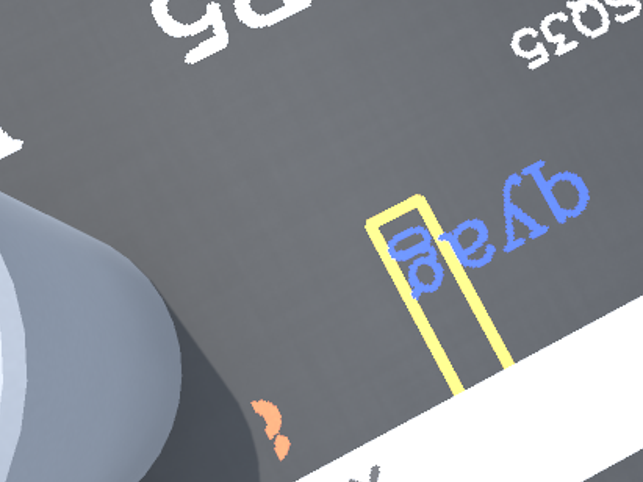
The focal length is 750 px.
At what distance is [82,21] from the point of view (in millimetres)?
141

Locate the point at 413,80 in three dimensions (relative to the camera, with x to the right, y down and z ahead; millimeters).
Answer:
(17, -29, 136)

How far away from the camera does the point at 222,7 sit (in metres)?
0.140

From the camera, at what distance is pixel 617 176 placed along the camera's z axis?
5.17 inches

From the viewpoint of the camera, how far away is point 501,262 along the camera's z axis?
5.11 inches

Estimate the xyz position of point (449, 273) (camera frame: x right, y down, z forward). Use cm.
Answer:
(2.3, 0.6, 13.0)

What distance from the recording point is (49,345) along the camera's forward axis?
0.075 metres

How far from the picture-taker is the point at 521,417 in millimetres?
125

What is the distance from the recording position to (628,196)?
0.130 meters

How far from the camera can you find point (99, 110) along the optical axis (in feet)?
0.453

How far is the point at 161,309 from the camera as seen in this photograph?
0.126 meters
